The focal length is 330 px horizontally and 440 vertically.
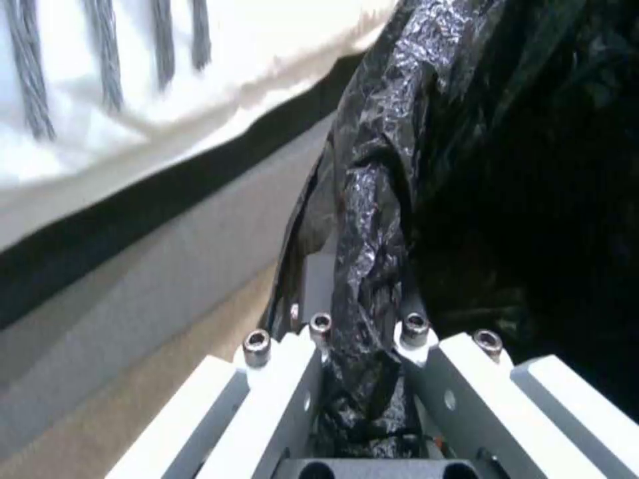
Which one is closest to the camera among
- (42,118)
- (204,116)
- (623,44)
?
(623,44)

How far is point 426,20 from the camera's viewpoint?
0.124m

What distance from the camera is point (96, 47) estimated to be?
23.6cm

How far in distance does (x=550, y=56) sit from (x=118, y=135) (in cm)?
29.7

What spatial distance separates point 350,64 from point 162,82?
530 mm

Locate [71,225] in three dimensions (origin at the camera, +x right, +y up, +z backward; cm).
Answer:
(-24.4, 1.3, -31.7)

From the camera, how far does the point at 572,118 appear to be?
0.528ft

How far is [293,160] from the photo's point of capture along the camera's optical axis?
2.066ft

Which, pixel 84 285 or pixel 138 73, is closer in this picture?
pixel 138 73

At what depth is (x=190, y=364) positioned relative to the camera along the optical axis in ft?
1.681

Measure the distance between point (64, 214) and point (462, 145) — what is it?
320 millimetres

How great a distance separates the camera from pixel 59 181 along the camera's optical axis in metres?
0.249

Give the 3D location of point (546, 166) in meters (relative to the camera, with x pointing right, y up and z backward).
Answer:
(0.122, 0.031, -0.176)

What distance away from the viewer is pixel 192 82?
314 mm

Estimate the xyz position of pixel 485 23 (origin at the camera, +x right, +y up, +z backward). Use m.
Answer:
(0.064, 0.064, -0.126)

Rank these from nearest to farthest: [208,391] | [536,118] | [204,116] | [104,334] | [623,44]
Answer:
1. [208,391]
2. [623,44]
3. [536,118]
4. [204,116]
5. [104,334]

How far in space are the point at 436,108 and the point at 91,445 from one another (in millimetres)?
516

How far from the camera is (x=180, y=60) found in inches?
11.62

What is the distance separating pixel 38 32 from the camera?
20.9 centimetres

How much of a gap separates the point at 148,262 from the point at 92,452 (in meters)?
0.196

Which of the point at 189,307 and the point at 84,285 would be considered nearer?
the point at 84,285

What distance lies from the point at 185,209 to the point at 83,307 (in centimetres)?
15.0

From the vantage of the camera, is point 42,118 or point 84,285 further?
point 84,285
